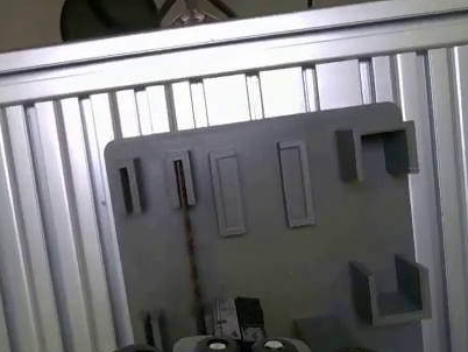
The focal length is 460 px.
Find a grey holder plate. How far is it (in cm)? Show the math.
Pixel: (298, 198)
Endpoints: (123, 264), (411, 232)
Size in the image = √((411 − 123)² + (264 − 232)²) = 290 px
Actual size ≈ 20.5 cm
Distance = focal length × actual size ÷ size in the image = 460 × 20.5 ÷ 290 = 32.5 cm
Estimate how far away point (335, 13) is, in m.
0.315
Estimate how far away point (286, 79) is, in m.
0.320
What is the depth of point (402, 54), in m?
0.317
